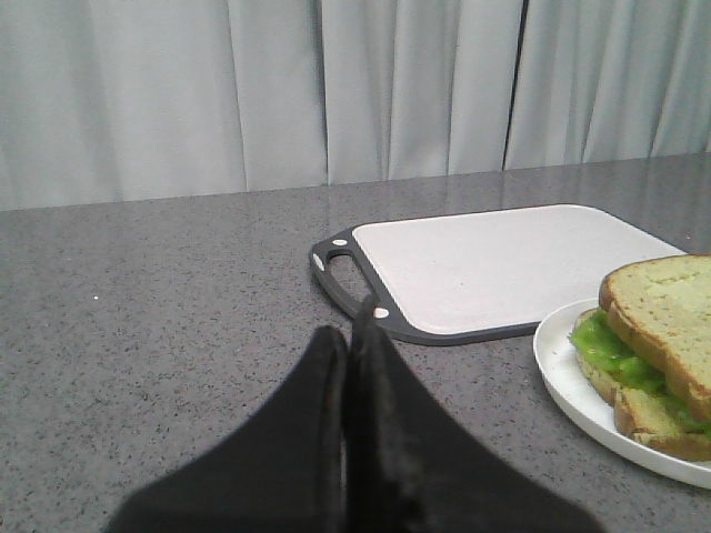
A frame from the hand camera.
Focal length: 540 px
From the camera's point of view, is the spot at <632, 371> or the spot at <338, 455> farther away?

The spot at <632, 371>.

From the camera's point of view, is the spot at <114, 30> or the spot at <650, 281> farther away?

The spot at <114, 30>.

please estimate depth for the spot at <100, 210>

Around 69.7 cm.

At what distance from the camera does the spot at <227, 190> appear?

Around 76.3 cm.

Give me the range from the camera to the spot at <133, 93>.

Around 69.1 cm.

